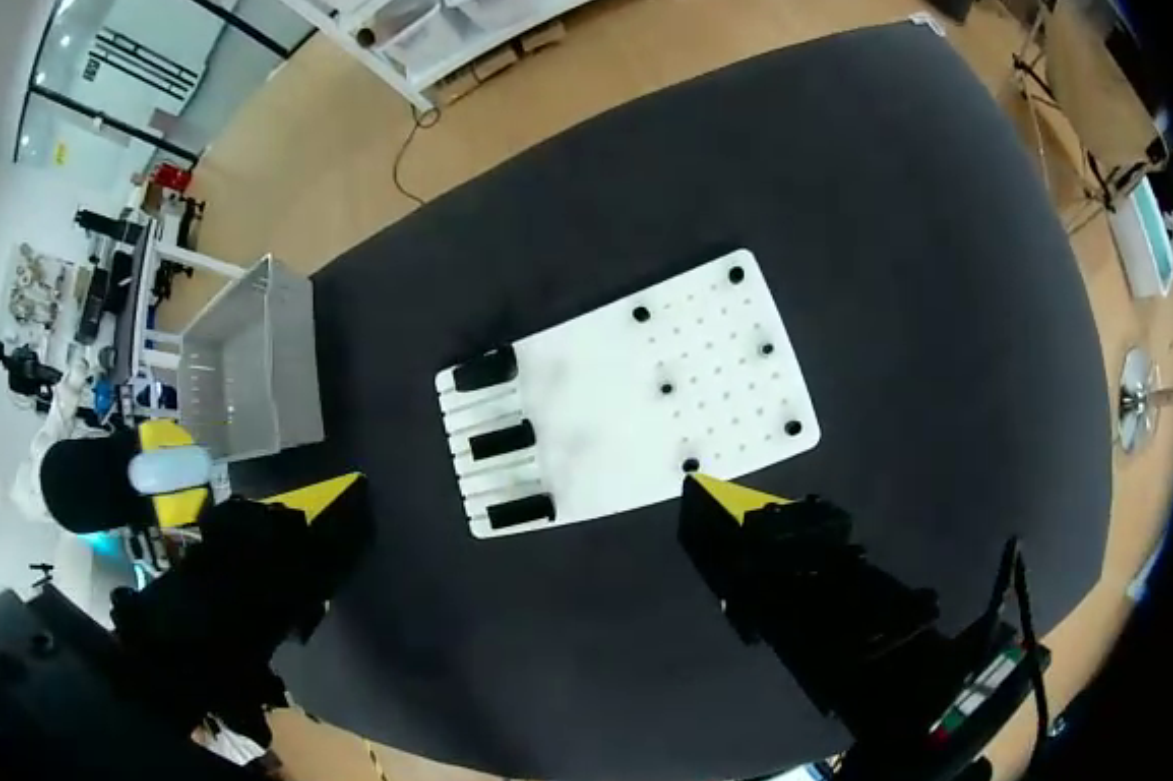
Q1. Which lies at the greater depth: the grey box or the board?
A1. grey box

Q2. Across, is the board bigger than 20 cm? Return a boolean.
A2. False

